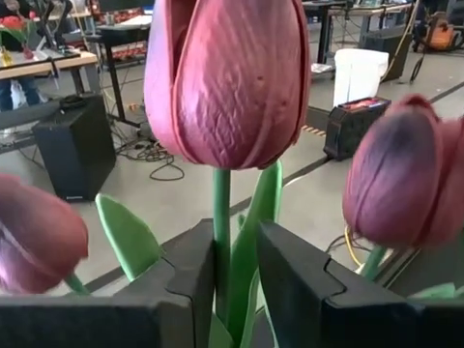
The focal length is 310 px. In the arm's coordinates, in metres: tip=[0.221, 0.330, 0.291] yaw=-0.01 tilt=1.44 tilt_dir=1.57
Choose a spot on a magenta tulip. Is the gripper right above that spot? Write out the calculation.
Magenta tulip: pixel (227, 77)
Where the gripper would land: (237, 231)
Error right in the picture ≈ 0.000 m
Error up in the picture ≈ -0.009 m (measured in the arm's xy plane; from this camera angle, the point appears above the landing spot)
Picture right, in the arm's axes = (cos(yaw), sin(yaw)) = (cos(-0.01), sin(-0.01)) = (1.000, -0.010)
Picture up, in the arm's axes = (-sin(yaw), cos(yaw)) = (0.010, 1.000)
Move = error right × picture right + error up × picture up = 0.000 × (1.000, -0.010) + (-0.009) × (0.010, 1.000) = (0.000, -0.009) m
New position = tip + move = (0.221, 0.330) + (0.000, -0.009) = (0.221, 0.321) m
Length of the move = √(0.000² + (-0.009)²) = 0.009 m
Lined up (within 0.02 m)? 0.009 < 0.02, so yes
